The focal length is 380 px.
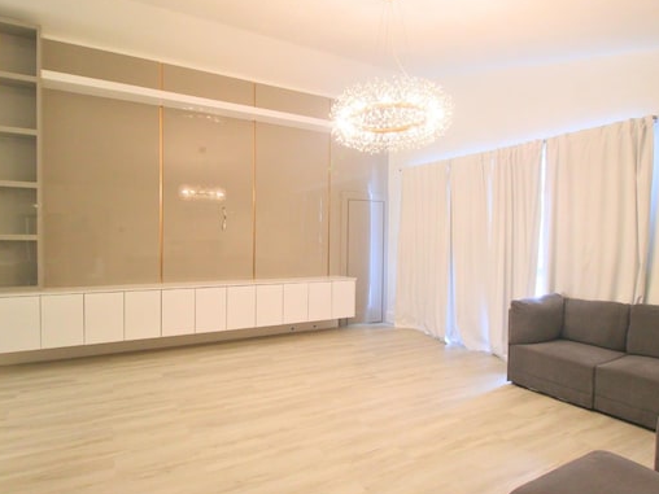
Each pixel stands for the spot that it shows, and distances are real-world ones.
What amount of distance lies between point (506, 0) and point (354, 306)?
4470 millimetres

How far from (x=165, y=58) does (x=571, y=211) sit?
16.8 feet

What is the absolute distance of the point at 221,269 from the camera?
5470 millimetres

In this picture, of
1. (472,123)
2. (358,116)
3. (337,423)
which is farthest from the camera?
(472,123)

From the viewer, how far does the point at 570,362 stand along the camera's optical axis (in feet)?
12.0

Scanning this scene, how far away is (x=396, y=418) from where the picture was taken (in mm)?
3256

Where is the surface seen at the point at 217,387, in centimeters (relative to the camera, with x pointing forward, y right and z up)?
(380, -115, -143)

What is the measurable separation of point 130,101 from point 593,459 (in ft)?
18.4

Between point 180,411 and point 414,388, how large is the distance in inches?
88.7

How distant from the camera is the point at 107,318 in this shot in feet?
14.1

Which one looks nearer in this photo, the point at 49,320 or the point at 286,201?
the point at 49,320

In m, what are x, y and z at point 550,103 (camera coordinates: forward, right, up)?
(4.69, 2.53, 1.66)

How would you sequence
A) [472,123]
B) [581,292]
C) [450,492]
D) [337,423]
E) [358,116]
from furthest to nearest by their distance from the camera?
1. [472,123]
2. [581,292]
3. [358,116]
4. [337,423]
5. [450,492]

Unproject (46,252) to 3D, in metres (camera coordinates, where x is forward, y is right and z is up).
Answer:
(4.31, -3.37, -0.06)

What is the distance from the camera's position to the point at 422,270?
20.7 feet

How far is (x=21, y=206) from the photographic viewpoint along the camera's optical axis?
13.6 ft

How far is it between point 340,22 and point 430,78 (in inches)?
86.9

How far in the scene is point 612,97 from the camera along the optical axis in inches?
165

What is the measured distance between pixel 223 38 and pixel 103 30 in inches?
51.3

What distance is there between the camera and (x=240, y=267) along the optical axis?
564cm

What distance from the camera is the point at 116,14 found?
3754 millimetres

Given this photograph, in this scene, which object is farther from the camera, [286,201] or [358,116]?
[286,201]
